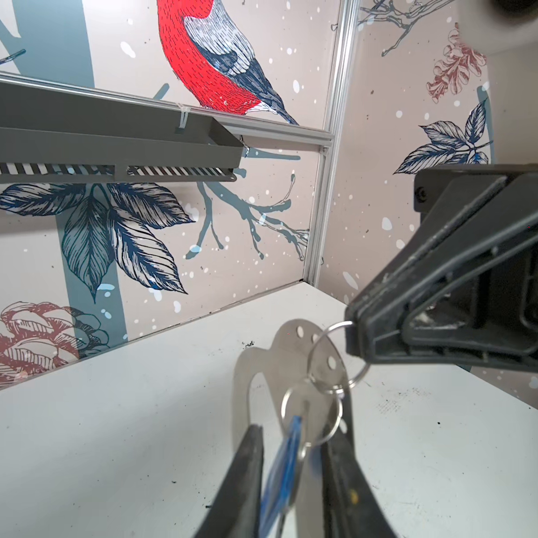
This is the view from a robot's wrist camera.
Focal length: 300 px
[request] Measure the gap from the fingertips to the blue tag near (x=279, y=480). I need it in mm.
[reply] 14
